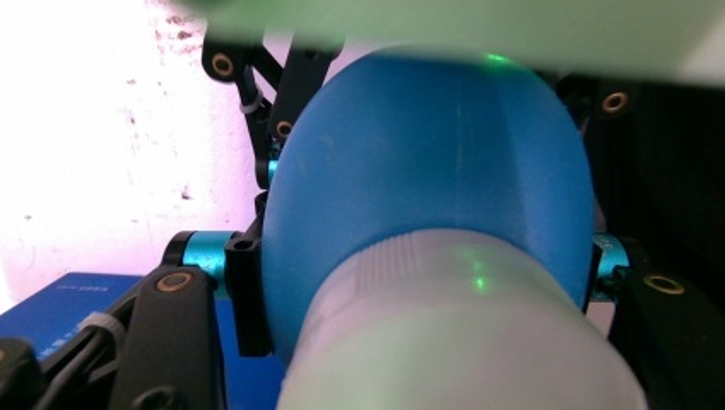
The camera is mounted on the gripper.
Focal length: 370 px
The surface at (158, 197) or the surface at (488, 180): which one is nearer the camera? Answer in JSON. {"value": "surface at (488, 180)"}
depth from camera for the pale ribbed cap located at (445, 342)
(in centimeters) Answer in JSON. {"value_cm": 5.5}
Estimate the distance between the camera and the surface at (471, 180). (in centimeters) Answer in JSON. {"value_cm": 7.8}
